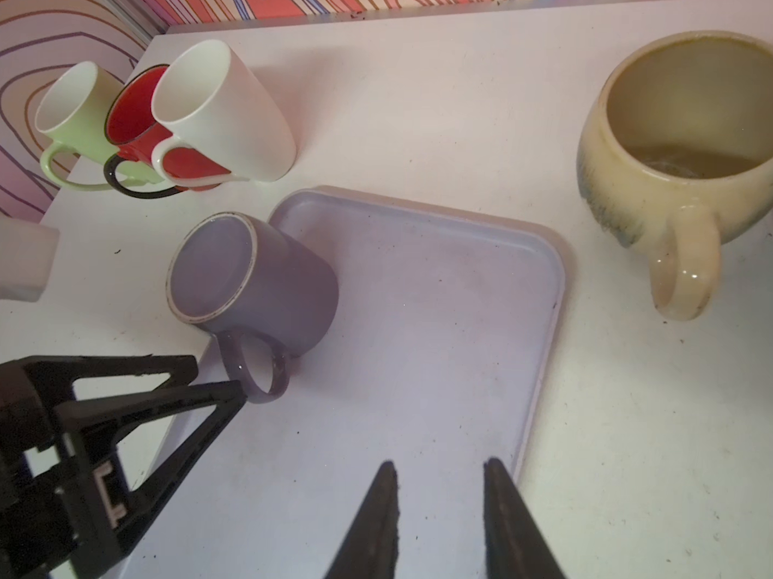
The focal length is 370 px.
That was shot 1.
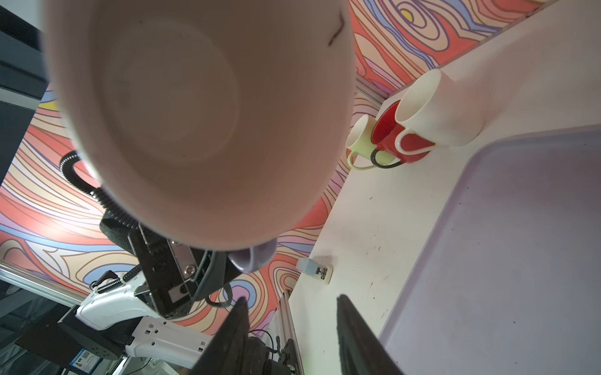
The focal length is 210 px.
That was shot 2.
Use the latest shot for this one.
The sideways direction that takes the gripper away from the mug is left.
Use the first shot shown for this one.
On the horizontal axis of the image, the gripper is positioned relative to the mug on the right.
